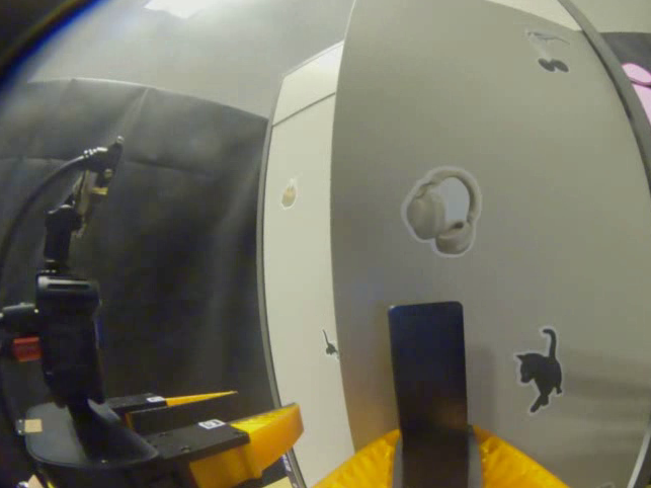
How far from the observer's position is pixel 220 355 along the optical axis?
71.7 cm

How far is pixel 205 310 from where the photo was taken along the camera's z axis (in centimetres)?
73.8

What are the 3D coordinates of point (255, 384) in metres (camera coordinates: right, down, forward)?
(-0.195, 0.371, 0.725)

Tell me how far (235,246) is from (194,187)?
0.215m

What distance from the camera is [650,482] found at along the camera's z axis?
0.800ft

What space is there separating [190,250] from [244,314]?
0.734ft

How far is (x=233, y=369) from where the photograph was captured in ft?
2.358

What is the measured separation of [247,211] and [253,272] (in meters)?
0.186

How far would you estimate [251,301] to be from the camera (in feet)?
2.603

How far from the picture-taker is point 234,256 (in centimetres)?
80.8

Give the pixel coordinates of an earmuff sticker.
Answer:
(440, 212)

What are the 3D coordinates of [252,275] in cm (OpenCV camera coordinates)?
(-18.8, 8.4, 81.3)

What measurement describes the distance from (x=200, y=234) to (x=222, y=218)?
73 mm

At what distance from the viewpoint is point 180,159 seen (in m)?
0.805

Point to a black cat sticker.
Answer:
(538, 371)

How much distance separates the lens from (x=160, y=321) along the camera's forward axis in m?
0.681
